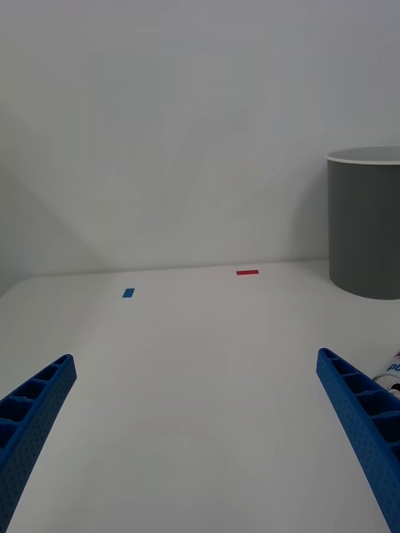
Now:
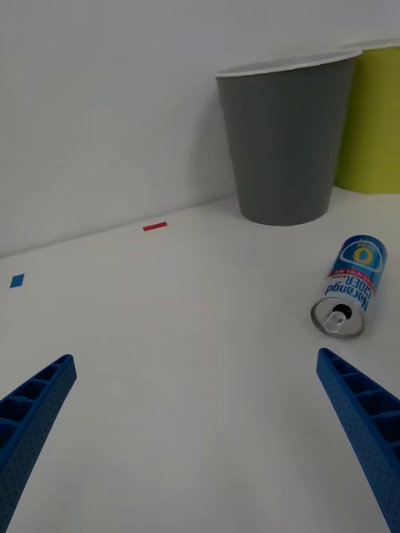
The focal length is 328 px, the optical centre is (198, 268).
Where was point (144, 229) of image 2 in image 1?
[237, 273]
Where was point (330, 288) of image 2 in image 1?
[393, 367]
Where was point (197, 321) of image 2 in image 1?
[265, 363]
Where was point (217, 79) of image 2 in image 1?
[328, 162]
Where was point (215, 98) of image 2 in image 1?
[325, 173]
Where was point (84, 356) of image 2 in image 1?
[168, 366]
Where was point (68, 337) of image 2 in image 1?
[159, 348]
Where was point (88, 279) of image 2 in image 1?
[183, 305]
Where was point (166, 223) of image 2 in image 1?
[258, 271]
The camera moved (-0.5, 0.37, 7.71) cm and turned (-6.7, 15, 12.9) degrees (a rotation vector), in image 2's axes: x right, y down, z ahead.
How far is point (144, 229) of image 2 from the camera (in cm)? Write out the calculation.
In image 1: (237, 273)
Lens distortion: small
Corrected for the turn = (237, 273) rotated by (6.7, -15, -12.9) degrees = (147, 235)
Shift in y = 235 - 229 = 6 px, too small to triangulate
Estimated depth ≈ 61.8 cm
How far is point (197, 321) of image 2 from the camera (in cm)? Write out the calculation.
In image 1: (265, 363)
Lens distortion: small
Corrected for the turn = (265, 363) rotated by (6.7, -15, -12.9) degrees = (193, 314)
Shift in y = 314 - 321 = -7 px, too small to triangulate
Estimated depth ≈ 37.8 cm
